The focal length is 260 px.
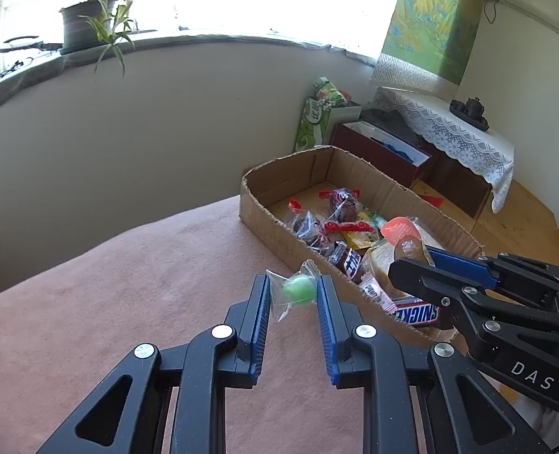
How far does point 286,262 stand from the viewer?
26.8 centimetres

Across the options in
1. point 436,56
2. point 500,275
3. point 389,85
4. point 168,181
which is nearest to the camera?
point 500,275

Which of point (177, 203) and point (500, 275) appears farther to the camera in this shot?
point (177, 203)

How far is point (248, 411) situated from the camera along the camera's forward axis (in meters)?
0.162

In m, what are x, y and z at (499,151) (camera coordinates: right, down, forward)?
(0.842, -0.280, 0.693)

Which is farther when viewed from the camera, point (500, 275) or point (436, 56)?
point (436, 56)

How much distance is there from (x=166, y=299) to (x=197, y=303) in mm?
31

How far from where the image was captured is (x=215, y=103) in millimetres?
626

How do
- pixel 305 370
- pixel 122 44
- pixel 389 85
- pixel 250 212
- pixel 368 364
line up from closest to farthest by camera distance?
pixel 368 364, pixel 305 370, pixel 250 212, pixel 122 44, pixel 389 85

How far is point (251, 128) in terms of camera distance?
2.508 feet

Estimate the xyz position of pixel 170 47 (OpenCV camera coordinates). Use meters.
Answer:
(-0.255, -0.401, 0.446)

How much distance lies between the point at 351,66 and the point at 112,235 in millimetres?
1013

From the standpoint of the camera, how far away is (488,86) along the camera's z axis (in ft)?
4.412

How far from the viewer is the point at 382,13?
70.8 centimetres

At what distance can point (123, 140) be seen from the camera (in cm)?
51.7

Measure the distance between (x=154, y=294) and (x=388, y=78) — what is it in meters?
1.204

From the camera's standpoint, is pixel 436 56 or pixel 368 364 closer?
pixel 368 364

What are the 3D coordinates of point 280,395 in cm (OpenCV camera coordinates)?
(-0.1, 13.5, 17.5)

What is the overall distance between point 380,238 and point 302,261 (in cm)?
12.0

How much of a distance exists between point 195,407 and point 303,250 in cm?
17.8

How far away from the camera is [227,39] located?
516 millimetres

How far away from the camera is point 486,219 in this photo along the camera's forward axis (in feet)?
3.023

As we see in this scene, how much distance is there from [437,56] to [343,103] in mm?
1014
